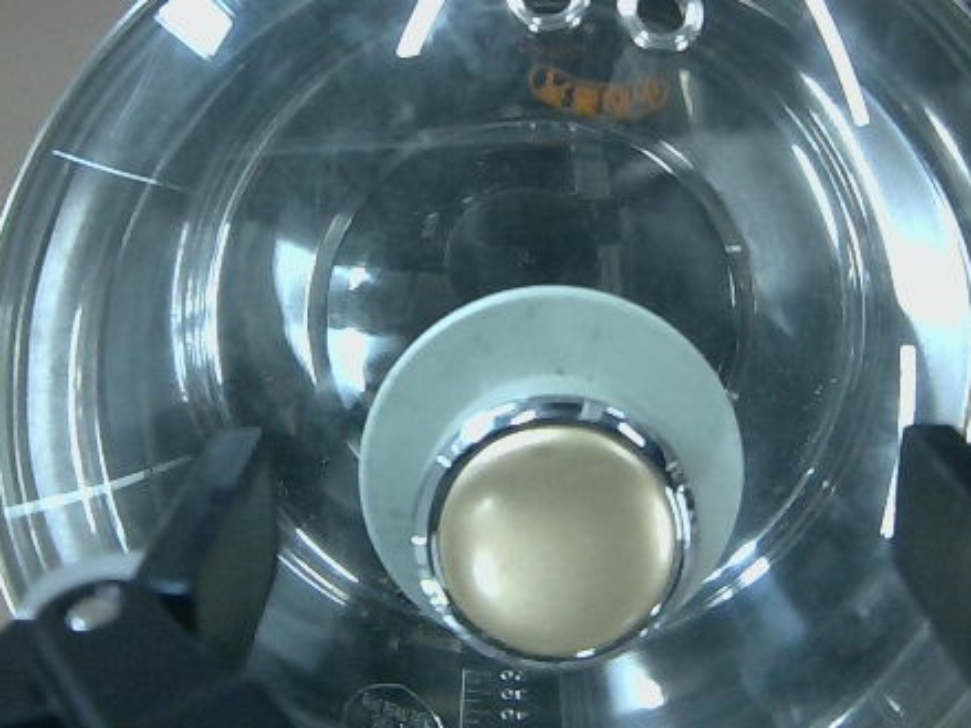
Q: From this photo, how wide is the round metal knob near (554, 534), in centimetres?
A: About 3.0 cm.
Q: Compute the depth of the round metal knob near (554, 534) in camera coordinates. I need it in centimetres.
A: About 13.0 cm.
